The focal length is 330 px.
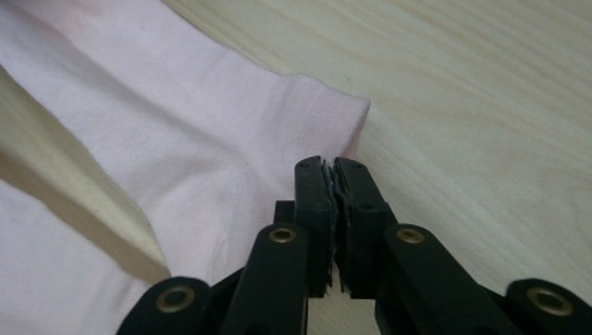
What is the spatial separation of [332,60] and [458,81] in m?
0.060

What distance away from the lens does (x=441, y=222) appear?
13.3 cm

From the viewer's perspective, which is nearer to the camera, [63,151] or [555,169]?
[555,169]

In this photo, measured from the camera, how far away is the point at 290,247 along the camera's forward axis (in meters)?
0.068

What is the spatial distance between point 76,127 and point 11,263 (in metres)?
0.056

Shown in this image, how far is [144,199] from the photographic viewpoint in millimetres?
125

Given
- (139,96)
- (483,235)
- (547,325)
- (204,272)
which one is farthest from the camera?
(139,96)

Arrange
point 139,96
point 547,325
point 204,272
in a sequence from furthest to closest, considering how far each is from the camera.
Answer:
1. point 139,96
2. point 204,272
3. point 547,325

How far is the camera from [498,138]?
14.1cm

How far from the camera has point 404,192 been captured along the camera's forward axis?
0.138m

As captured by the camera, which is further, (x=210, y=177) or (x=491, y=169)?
(x=491, y=169)

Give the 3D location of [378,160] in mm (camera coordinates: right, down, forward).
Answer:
(36, -3, 143)

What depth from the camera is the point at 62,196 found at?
0.150 meters

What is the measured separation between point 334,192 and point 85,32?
16.6 centimetres

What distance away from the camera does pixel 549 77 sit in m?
0.147

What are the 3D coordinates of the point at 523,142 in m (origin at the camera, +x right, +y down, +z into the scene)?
(0.099, -0.011, 0.140)

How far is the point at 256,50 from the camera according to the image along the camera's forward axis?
0.164 metres

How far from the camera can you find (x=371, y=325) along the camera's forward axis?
0.124m

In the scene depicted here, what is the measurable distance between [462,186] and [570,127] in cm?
5.6

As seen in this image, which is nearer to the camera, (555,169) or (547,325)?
(547,325)

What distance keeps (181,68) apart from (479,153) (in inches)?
5.60

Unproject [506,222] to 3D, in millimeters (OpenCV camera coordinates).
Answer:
(86, 22, 131)
